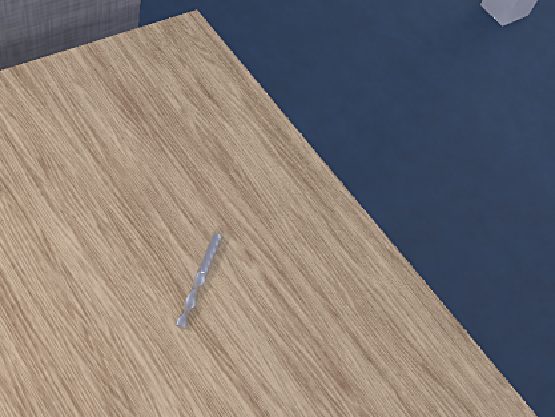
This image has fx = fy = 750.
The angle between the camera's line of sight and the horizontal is 53°.
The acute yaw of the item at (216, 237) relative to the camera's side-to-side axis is 74°.
